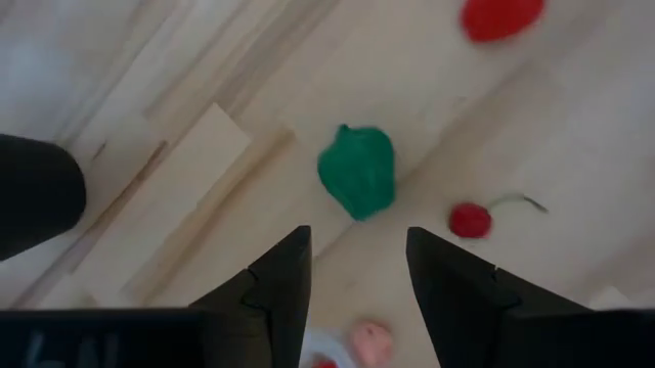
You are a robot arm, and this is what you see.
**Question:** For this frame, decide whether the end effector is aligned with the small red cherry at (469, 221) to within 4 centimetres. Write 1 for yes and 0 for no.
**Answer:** 0

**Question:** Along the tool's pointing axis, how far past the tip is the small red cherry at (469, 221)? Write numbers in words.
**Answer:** nine centimetres

